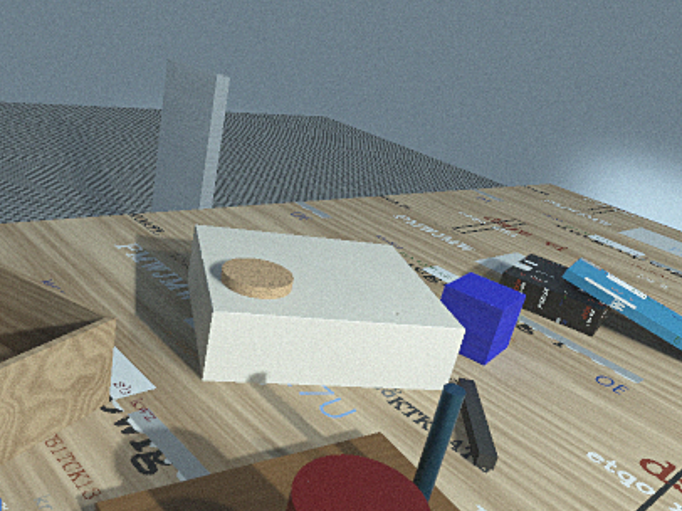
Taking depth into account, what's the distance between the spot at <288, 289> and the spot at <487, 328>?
13.4 cm
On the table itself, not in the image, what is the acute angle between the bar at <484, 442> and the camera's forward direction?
3°
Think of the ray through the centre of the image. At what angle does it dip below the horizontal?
20°
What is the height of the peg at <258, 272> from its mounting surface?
0.6 cm
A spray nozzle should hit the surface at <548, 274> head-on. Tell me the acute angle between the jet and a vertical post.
0°
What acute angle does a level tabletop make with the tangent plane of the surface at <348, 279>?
0°
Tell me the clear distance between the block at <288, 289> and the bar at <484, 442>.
0.6 cm
